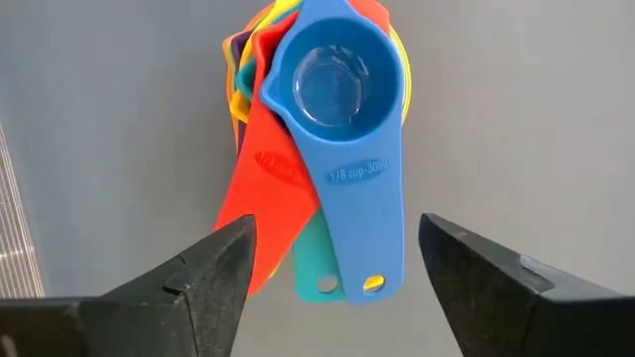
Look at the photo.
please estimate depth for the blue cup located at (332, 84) Approximately 147 mm.
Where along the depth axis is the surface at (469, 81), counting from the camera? That's 216 mm.
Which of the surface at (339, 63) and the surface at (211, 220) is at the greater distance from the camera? The surface at (211, 220), by depth.
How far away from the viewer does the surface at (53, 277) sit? 203 mm, roughly.
